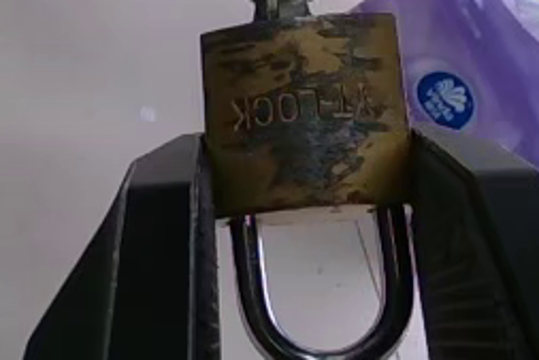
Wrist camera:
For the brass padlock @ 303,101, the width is 2.3 cm.
